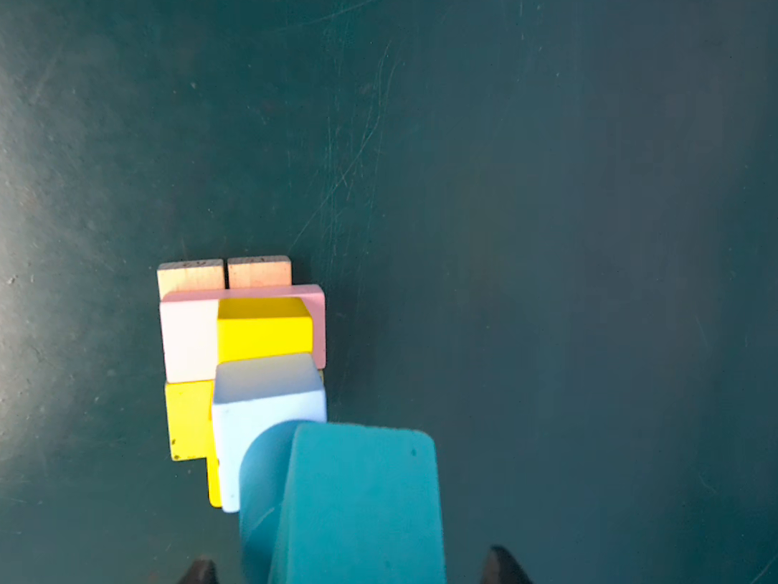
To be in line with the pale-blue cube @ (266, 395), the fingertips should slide 1.6 centimeters to the left.
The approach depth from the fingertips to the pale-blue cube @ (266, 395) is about 3.7 centimeters.
